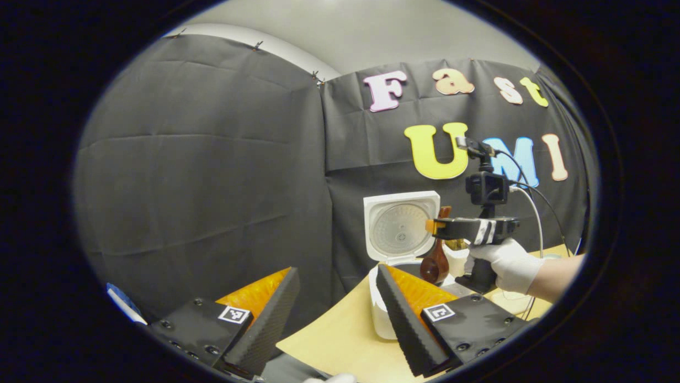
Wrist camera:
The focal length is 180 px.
Depth-wise, point (415, 185) or the cooker at (401, 229): which comes first? Tell me briefly.
Answer: The cooker at (401, 229) sits closer.
What's the camera depth reading for point (351, 228)? Tell me briefly.
Answer: Point (351, 228) sits about 1.107 m away.
Depth ordering question: point (304, 114) in front of point (239, 163) relative to the camera?
Answer: No
